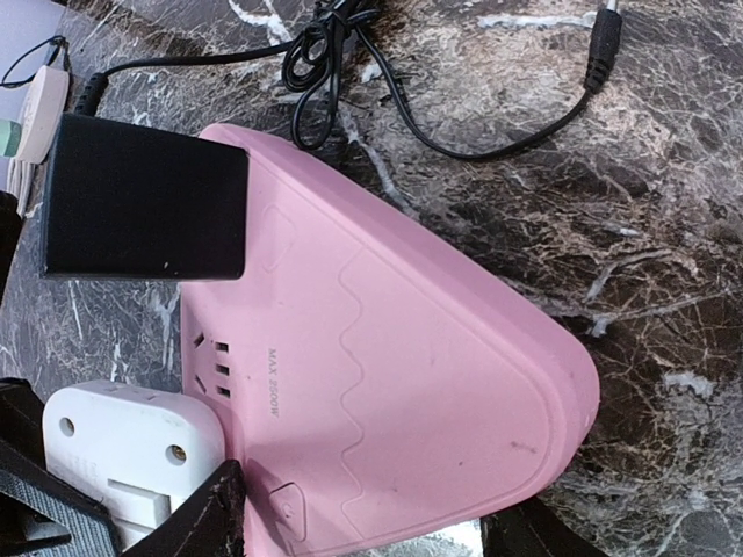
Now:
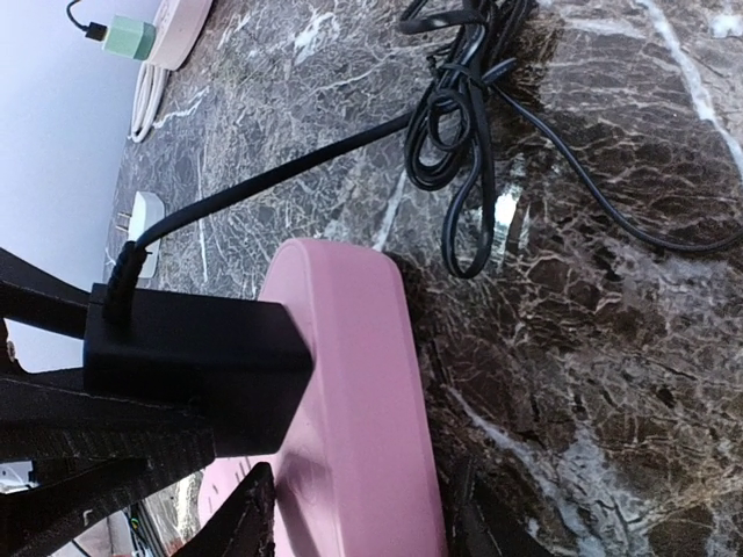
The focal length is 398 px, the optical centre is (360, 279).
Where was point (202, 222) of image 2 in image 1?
[73, 291]
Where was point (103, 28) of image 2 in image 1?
out of view
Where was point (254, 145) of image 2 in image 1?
hidden
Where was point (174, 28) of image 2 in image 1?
[36, 127]
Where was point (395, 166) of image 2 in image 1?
hidden
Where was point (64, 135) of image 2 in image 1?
out of view
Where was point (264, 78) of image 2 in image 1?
hidden
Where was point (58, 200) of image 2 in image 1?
out of view
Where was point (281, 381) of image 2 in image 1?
moved
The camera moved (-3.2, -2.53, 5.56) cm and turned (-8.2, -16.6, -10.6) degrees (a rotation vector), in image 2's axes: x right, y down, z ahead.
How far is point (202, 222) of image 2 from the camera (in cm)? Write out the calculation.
In image 1: (73, 291)
Lens distortion: too large to triangulate
Depth by eye ≈ 22.3 cm
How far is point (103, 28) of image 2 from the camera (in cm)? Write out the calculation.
In image 1: out of view, so can't triangulate
Depth by eye ≈ 24.7 cm
